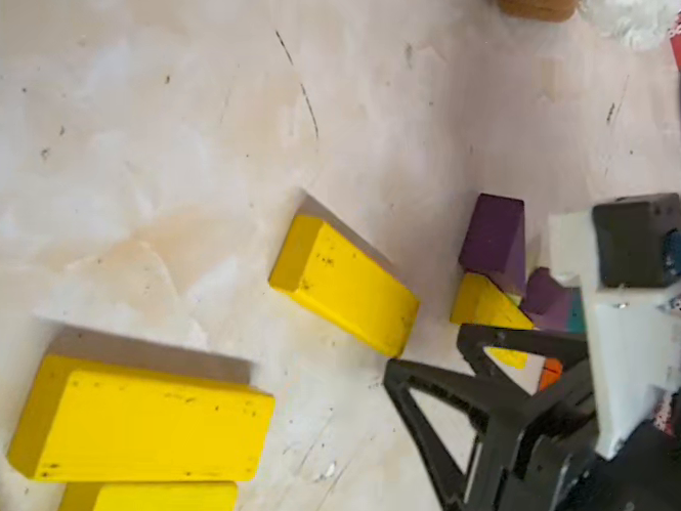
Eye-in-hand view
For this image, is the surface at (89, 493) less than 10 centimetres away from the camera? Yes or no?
No.
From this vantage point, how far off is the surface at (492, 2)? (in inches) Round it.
15 inches.
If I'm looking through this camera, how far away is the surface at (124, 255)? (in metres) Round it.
0.22 metres.
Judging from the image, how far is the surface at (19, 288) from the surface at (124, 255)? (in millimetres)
33 millimetres.
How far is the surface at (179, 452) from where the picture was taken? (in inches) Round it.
9 inches.
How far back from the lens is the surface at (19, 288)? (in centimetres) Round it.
20 centimetres.
